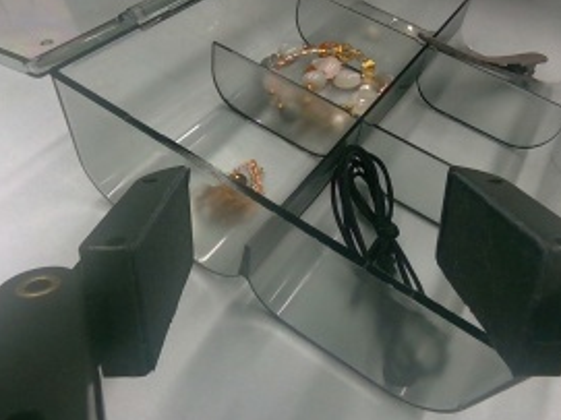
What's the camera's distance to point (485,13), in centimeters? 20.9
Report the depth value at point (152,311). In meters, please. 0.065
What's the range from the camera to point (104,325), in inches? 2.4
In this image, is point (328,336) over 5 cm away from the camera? yep
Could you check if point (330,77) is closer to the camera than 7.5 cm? nope
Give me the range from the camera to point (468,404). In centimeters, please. 9.7
